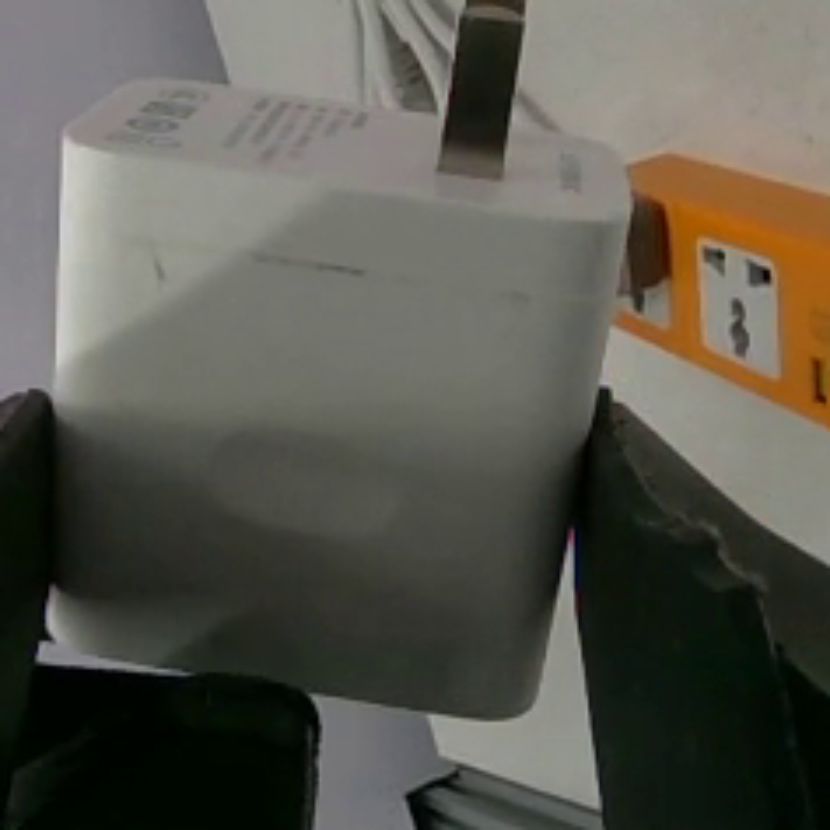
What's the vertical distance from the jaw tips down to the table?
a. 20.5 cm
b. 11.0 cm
a.
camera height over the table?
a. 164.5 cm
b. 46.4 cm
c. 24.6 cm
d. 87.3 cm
c.
